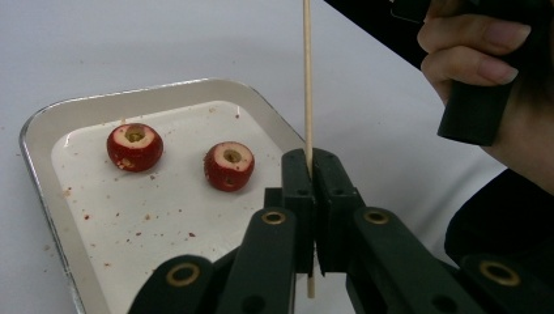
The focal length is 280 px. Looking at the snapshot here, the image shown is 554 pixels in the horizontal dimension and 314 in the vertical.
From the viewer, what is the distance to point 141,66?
0.238 meters

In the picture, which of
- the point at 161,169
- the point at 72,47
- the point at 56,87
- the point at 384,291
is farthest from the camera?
the point at 72,47

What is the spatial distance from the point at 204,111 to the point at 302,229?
0.165 meters

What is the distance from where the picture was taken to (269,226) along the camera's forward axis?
0.216ft

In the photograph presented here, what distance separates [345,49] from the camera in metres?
0.405

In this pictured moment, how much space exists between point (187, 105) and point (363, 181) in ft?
0.492

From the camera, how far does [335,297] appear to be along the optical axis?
15.5cm

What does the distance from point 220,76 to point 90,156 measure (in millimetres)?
136

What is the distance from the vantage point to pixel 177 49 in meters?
0.271

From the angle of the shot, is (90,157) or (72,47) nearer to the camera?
(90,157)

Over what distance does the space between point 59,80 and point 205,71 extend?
11.1 centimetres

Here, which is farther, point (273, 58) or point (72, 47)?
point (273, 58)

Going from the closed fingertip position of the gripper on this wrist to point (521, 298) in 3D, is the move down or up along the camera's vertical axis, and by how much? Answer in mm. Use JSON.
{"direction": "down", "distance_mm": 17}

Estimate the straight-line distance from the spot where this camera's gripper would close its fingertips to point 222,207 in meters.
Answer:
0.072

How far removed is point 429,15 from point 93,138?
0.205m

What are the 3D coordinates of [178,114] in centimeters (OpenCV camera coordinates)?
(-7.3, -3.2, 20.9)

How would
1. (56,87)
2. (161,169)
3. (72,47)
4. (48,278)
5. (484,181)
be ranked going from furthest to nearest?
(484,181) → (72,47) → (56,87) → (161,169) → (48,278)

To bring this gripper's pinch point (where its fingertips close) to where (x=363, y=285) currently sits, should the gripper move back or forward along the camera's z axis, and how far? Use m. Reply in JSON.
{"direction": "back", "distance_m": 0.046}

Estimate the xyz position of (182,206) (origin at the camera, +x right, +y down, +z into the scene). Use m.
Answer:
(-0.054, 0.028, 0.160)

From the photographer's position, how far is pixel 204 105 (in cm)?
22.4

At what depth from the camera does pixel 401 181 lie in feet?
0.791

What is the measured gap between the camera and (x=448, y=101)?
14.0 cm

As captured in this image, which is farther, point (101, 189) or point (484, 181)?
point (484, 181)

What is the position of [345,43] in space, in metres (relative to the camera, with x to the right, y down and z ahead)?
(0.101, -0.167, 0.418)

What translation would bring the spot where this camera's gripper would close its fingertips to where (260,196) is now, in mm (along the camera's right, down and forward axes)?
(-20, 18, 69)

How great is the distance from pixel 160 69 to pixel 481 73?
0.227 meters

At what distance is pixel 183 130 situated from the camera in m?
0.200
